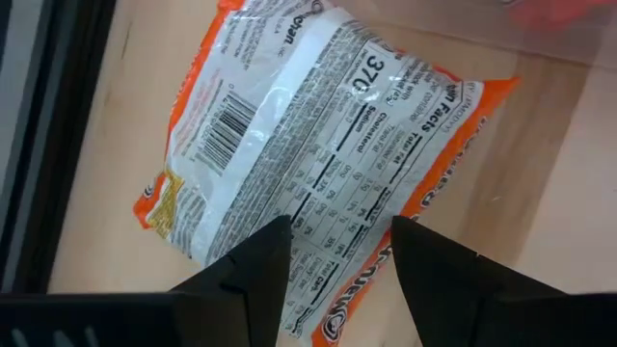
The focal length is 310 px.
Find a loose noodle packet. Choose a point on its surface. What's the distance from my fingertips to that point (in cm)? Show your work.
Where the fingertips would meet: at (340, 231), depth ≈ 11.0 cm
Loose noodle packet: at (308, 145), depth ≈ 10.6 cm
Forward = object depth − fingertip depth = 10.6 − 11.0 = -0.4 cm
Right of the fingertips ≈ -1.1 cm
Down from the fingertips ≈ -3.0 cm
Distance = √(forward² + right² + down²) = √((-0.4)² + (-1.1)² + (-3.0)²) = 3.2 cm
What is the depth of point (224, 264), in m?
0.07
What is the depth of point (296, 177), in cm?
10.8
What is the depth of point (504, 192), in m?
0.14
